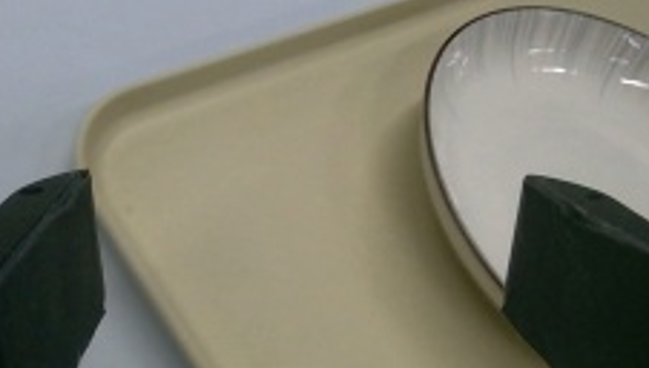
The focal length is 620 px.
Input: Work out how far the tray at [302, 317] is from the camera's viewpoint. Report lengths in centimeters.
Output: approximately 19.9 centimeters
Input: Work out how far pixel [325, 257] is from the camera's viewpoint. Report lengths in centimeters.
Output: approximately 21.5 centimeters
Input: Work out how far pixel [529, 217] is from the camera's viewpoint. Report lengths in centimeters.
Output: approximately 10.6 centimeters
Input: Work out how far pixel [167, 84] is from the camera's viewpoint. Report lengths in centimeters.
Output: approximately 22.3 centimeters
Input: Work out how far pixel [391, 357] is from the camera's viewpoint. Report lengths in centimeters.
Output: approximately 20.2 centimeters
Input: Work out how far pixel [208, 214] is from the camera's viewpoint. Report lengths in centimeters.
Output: approximately 20.8 centimeters
